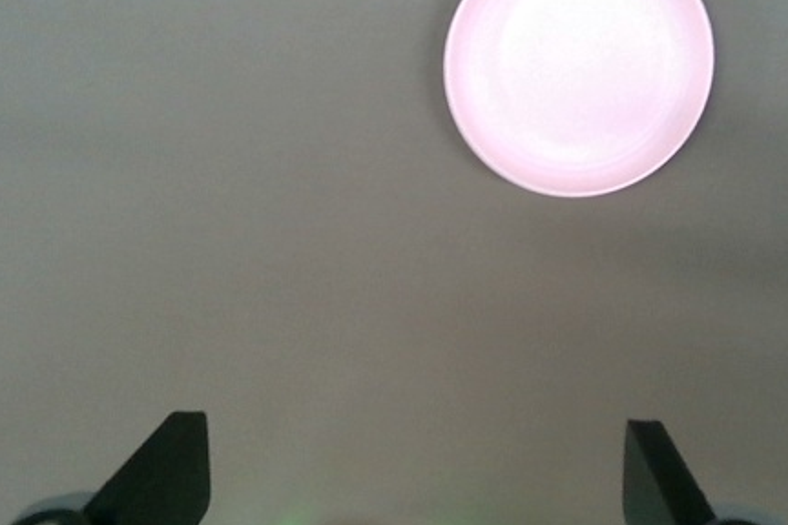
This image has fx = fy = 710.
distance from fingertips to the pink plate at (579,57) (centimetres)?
42.7
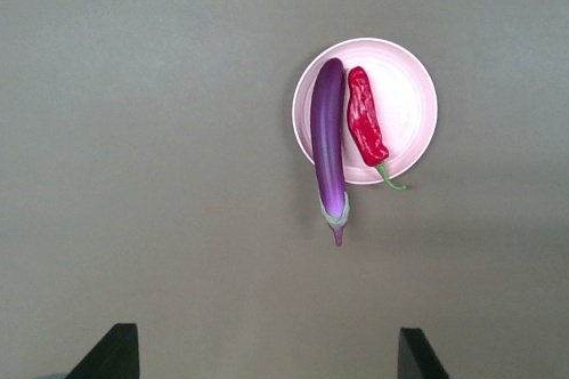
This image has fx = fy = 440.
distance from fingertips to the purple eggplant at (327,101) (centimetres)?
44.5
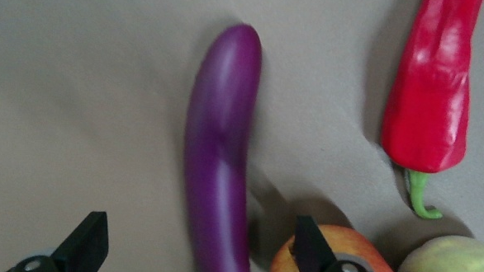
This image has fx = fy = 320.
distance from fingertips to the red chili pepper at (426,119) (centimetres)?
14.0
